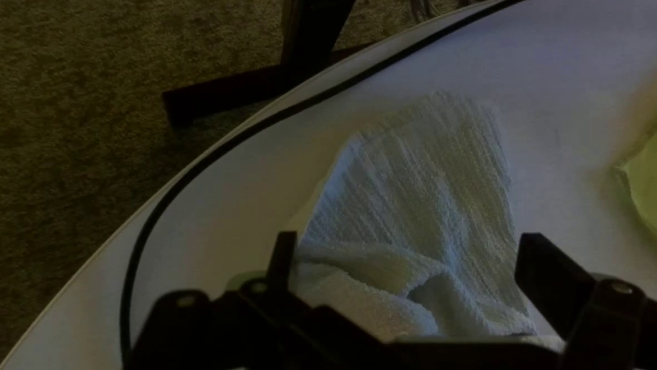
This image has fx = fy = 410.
[request] In this image, which is closer: point (x=310, y=223) or point (x=35, y=238)?
[reply] Point (x=310, y=223).
[request] Does point (x=45, y=177) appear deeper in the image than point (x=630, y=232)? Answer yes or no.
[reply] Yes.
[request] Between point (x=41, y=226) and point (x=257, y=152), which is at greater depth?
[reply] Point (x=41, y=226).
[request] Need depth of point (x=615, y=61) from the camera.
[reply] 340 mm.
[request] How far are point (x=630, y=232) and point (x=257, y=152) from each other?
[reply] 309 mm.
